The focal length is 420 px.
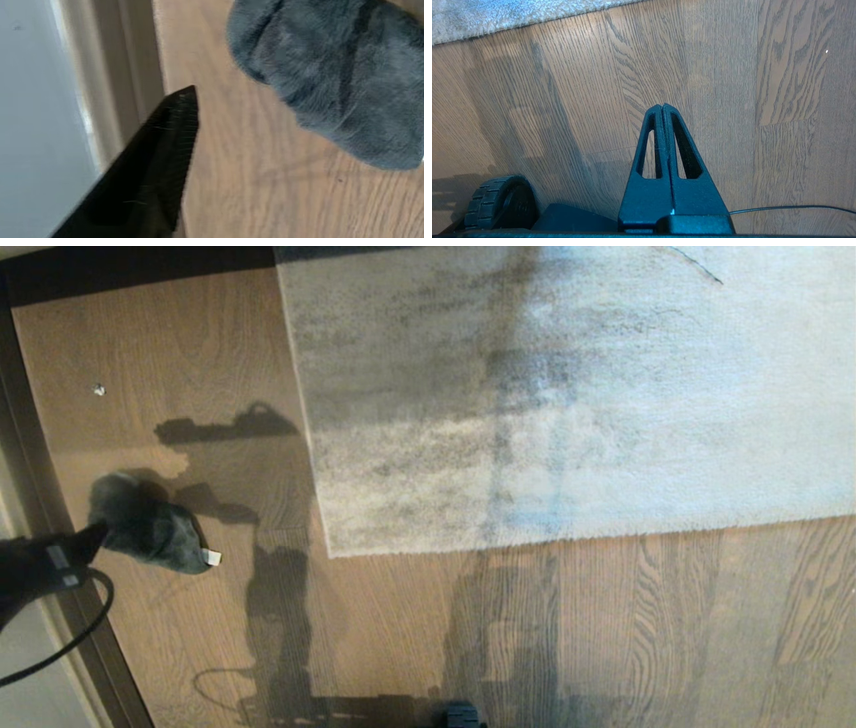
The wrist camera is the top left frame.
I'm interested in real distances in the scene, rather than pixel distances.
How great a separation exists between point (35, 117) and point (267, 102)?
153mm

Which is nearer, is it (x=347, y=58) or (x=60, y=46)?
(x=347, y=58)

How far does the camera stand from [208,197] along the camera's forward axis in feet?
1.340

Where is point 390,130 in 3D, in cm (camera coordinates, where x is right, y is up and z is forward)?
(11.4, -0.7, 25.3)

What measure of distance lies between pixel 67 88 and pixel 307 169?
183 mm

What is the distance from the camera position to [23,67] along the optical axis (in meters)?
0.265

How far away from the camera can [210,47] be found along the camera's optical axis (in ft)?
1.024

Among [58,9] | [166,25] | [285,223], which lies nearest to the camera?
[58,9]

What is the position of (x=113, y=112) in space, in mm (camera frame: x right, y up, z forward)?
(-70, 4, 326)

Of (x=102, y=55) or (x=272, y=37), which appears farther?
(x=102, y=55)

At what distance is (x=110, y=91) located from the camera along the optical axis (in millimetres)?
317

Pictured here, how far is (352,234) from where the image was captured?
0.339 meters

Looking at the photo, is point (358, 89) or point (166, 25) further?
point (166, 25)

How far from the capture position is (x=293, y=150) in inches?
12.73

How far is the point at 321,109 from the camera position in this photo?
210mm

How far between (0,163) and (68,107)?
0.177 feet

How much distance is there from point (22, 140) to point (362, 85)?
20.9 cm

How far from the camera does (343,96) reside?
22.1 cm

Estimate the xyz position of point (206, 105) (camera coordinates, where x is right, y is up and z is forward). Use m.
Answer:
(-0.003, 0.011, 0.345)

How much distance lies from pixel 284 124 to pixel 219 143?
0.223 feet

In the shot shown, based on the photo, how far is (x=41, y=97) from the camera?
11.07 inches

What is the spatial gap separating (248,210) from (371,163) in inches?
5.83

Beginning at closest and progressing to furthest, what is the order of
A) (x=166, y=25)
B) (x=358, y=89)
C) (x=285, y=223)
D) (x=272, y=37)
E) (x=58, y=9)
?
(x=272, y=37) < (x=358, y=89) < (x=58, y=9) < (x=166, y=25) < (x=285, y=223)
